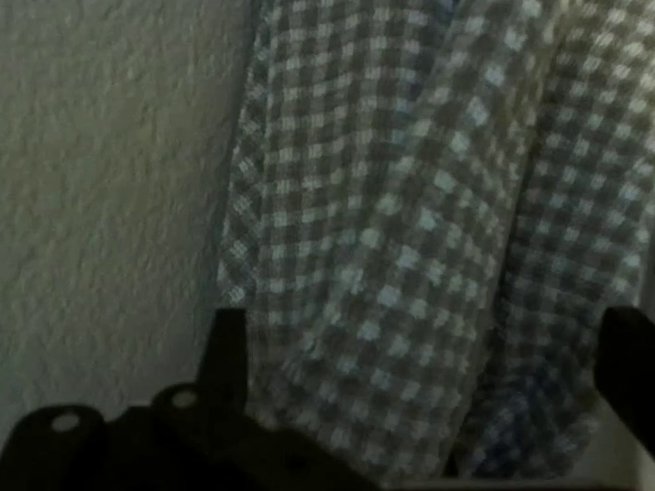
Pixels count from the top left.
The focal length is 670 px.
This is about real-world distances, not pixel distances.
the spot at <629, 271> / the spot at <158, 372> distance - 14 centimeters
the spot at <329, 146> distance from lens - 19 centimeters
the spot at <579, 205> to the spot at <333, 94> straight line - 8 centimeters
the spot at <87, 310> distance to camera - 18 centimeters
depth to the spot at <629, 271> - 19 centimeters
